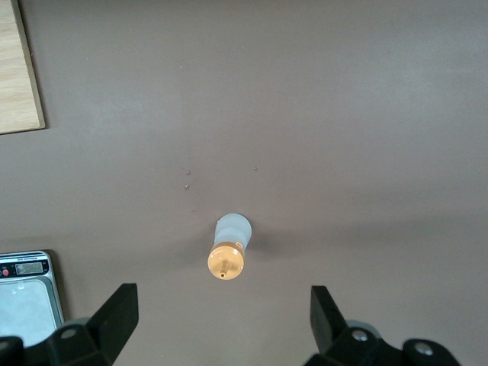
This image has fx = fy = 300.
<question>Report the distance the bottle at x=229, y=248 lies ahead of the fingertips along the gripper's heading.
(1) 73.7cm (2) 15.0cm (3) 43.4cm (4) 25.5cm</question>
<answer>4</answer>
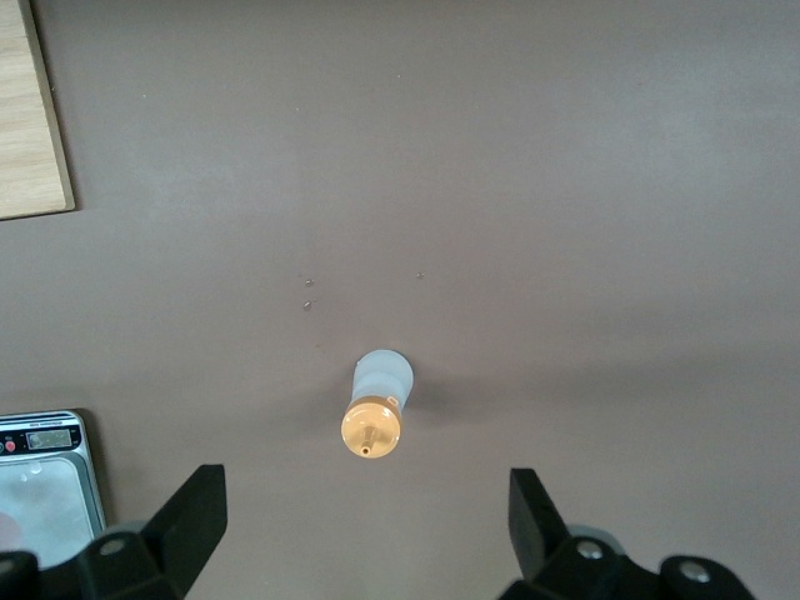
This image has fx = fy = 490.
<question>Report the distance the sauce at x=374, y=409 lies ahead of the fingertips along the gripper's heading.
(1) 25.3cm (2) 73.6cm (3) 125.4cm (4) 43.2cm</question>
<answer>1</answer>
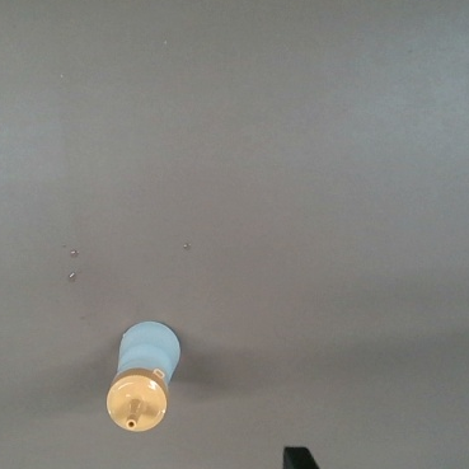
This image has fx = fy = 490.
<question>Report the distance the bottle at x=144, y=379 lies ahead of the fingertips along the gripper's heading.
(1) 36.5cm (2) 25.5cm (3) 52.2cm</question>
<answer>2</answer>
